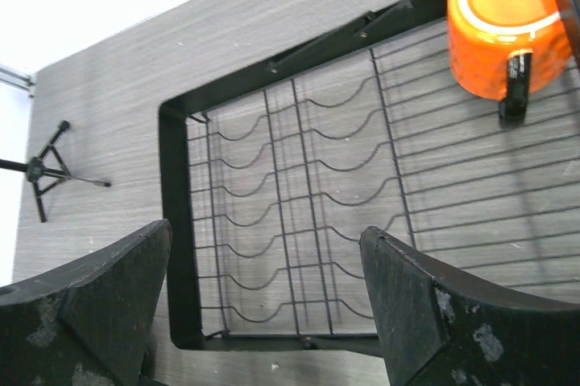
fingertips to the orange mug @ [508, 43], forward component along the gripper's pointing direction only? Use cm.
13.3 cm
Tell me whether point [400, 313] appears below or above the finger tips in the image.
below
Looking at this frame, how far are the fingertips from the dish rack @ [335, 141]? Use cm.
23.3 cm
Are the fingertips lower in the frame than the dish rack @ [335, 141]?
yes
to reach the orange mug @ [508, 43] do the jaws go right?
yes
